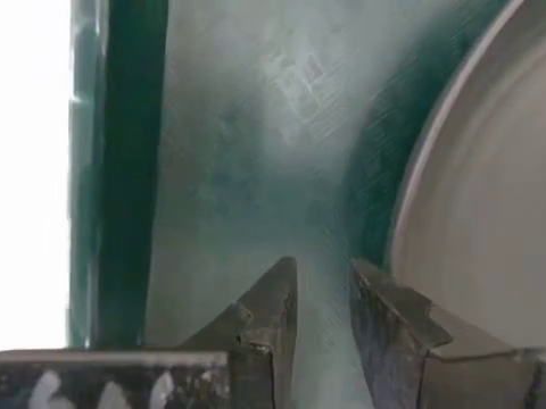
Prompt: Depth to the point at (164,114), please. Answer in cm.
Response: 13.2 centimeters

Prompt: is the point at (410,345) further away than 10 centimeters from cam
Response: no

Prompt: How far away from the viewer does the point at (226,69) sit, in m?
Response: 0.132 meters

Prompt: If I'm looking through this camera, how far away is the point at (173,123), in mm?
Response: 133 millimeters

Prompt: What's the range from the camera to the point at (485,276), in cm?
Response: 14.5 centimeters

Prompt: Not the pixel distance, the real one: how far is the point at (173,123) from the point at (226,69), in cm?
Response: 2.7 centimeters

